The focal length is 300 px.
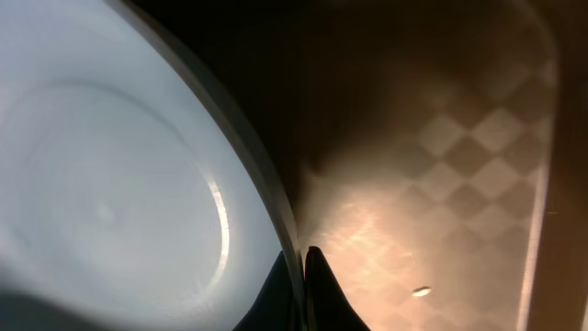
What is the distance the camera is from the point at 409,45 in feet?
0.312

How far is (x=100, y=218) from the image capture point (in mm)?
133

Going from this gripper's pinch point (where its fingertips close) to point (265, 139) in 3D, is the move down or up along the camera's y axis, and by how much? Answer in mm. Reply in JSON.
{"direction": "up", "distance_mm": 45}

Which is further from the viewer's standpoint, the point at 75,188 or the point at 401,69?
the point at 75,188

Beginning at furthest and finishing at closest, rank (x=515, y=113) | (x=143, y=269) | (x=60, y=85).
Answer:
(x=143, y=269) → (x=60, y=85) → (x=515, y=113)

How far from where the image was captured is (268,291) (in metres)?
0.069

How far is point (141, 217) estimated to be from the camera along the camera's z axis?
12.9cm

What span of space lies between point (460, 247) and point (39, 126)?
0.179 meters

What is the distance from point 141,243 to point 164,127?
0.056 meters

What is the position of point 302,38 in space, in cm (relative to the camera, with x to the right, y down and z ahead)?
(0.4, -4.3, 10.2)

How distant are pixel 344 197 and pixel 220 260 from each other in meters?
0.058

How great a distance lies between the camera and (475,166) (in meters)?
0.103

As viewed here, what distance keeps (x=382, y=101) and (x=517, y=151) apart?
0.047 meters

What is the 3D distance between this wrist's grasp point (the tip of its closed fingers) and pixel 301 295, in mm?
28

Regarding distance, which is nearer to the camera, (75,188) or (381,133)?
(381,133)

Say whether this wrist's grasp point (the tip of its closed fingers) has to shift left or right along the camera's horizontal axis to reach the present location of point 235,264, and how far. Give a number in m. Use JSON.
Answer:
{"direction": "left", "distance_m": 0.023}

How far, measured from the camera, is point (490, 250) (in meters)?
0.112

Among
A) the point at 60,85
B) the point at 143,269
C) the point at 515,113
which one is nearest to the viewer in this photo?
the point at 515,113

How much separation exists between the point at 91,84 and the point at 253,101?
0.063 metres

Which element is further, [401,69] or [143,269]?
[143,269]

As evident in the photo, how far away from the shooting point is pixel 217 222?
0.121 metres

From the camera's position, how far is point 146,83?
109mm

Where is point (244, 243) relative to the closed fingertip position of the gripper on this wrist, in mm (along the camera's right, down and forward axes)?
(-19, -3, 26)

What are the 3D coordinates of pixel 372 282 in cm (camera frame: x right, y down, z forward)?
(3.6, 5.2, 13.0)

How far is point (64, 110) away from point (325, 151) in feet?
0.350

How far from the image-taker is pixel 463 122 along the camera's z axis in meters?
0.099

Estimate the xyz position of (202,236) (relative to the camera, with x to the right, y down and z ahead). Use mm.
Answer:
(-37, 30, 125)
